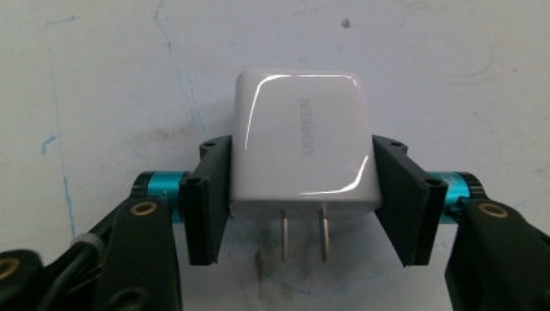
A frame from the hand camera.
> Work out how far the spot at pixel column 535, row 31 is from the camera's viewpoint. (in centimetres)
15.7 centimetres, roughly.
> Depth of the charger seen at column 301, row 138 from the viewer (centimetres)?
The depth is 8.5 centimetres.
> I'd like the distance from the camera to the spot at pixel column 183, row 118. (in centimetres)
Roughly 12.0 centimetres from the viewpoint.
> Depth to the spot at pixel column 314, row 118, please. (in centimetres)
Roughly 8.8 centimetres.
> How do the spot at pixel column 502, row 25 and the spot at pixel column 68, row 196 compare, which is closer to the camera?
Going with the spot at pixel column 68, row 196.
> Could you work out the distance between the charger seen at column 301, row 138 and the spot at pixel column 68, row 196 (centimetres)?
Just about 8.9 centimetres.
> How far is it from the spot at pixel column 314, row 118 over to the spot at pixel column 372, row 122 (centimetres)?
Close to 4.9 centimetres.
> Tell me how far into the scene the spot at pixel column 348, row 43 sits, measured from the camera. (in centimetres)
About 14.4 centimetres from the camera.
